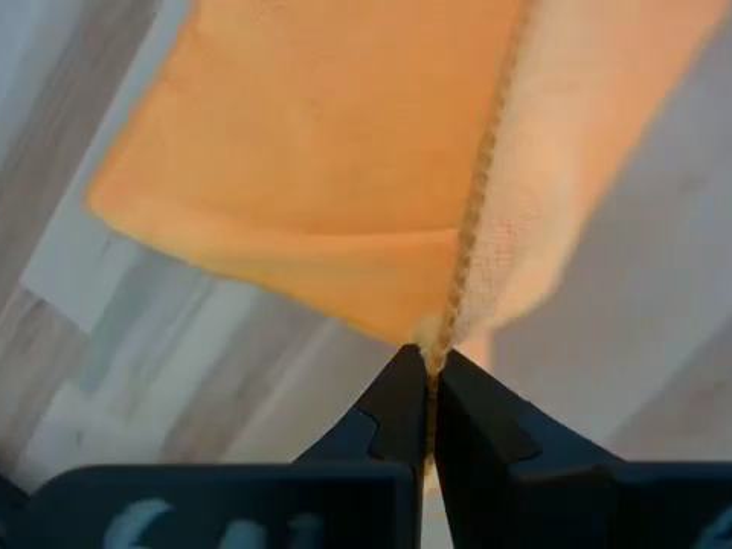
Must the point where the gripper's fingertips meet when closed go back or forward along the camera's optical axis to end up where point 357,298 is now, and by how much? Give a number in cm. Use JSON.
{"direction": "forward", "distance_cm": 10.8}

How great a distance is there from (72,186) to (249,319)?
0.336 ft

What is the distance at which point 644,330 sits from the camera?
202 millimetres

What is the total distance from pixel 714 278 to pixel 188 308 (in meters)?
0.228

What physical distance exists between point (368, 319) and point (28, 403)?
0.623 ft

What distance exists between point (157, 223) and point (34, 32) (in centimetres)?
9.7

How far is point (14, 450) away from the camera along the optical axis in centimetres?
26.9

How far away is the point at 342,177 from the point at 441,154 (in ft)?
0.139

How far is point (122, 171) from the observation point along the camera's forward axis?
22.4 cm

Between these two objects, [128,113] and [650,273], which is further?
[128,113]

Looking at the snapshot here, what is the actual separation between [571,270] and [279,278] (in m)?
0.125

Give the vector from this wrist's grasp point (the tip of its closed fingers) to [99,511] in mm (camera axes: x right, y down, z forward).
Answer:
(-32, -3, -73)

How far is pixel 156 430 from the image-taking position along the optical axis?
251mm

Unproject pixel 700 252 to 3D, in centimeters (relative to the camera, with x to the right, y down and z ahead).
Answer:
(13.4, -0.9, 19.3)

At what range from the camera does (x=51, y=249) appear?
0.239 m

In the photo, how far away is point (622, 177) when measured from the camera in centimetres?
19.2

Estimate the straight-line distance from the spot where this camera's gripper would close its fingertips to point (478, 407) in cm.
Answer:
3.7

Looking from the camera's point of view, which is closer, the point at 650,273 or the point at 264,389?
the point at 650,273

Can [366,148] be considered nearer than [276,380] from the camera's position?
Yes

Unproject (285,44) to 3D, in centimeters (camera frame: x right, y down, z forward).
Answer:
(-3.2, -9.3, 20.1)

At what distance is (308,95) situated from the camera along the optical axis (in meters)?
0.205

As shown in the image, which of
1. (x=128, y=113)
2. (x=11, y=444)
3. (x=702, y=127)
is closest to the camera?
(x=702, y=127)

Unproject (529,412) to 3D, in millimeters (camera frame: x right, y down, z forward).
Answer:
(24, 20, 71)

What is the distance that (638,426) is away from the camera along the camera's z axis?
0.211m

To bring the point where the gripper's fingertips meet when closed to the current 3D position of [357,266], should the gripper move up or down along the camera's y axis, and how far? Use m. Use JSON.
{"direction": "up", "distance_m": 0.024}

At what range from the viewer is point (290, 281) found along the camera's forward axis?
8.68 inches

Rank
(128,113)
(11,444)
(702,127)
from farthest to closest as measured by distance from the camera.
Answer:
(11,444) > (128,113) > (702,127)
